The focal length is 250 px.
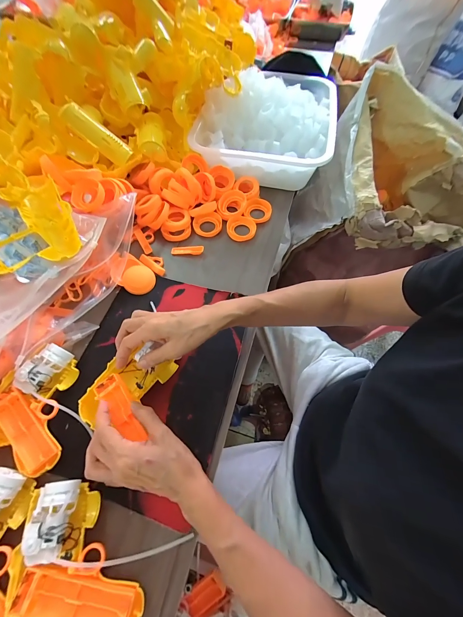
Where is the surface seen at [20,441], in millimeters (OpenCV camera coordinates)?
(-263, 165, 317)

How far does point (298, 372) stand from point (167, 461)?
1.047 feet

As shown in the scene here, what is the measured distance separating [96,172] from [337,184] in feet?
1.85

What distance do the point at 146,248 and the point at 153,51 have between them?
0.41 m

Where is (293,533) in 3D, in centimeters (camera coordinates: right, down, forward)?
(8.8, 32.1, 36.3)

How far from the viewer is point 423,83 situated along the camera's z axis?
1.57 metres

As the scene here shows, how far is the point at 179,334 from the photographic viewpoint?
12.12 inches

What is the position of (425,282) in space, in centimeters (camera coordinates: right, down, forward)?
(20.1, -2.7, 26.3)

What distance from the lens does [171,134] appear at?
58.4cm

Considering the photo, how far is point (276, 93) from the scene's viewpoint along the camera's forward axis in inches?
22.62

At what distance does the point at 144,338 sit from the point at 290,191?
45.7 centimetres

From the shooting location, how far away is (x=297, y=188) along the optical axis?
22.06 inches

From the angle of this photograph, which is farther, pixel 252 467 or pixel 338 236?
pixel 338 236

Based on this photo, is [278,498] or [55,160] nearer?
[278,498]

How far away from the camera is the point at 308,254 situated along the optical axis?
0.68 metres

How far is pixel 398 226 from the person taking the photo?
0.51 metres

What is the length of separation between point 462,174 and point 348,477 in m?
0.70

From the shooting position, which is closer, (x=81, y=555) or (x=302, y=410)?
(x=81, y=555)

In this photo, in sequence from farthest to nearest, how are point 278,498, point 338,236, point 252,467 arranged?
point 338,236 → point 252,467 → point 278,498

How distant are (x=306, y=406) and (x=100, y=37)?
2.749ft

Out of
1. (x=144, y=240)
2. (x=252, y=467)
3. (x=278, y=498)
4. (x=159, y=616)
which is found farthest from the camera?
(x=144, y=240)

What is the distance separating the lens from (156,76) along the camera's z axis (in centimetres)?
55.0

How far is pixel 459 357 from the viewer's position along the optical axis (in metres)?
0.21
